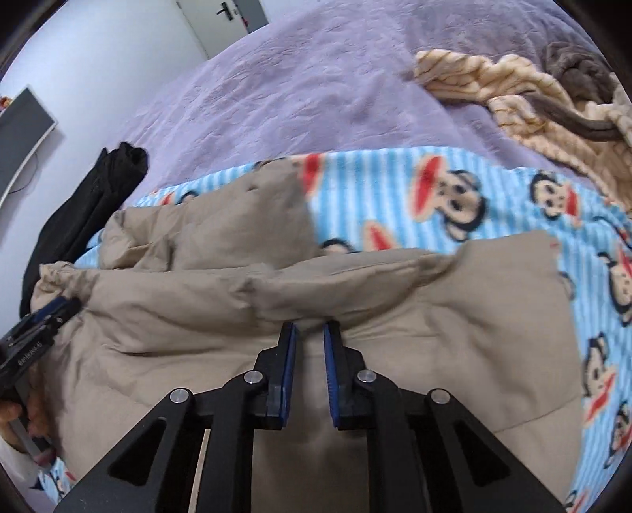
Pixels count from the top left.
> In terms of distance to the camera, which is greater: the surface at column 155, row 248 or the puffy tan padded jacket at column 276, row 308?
the surface at column 155, row 248
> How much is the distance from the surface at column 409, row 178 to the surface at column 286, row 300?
approx. 15.3 centimeters
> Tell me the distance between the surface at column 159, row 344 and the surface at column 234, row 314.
approx. 6.6 centimeters
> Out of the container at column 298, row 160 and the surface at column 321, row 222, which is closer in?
This photo doesn't show any container.
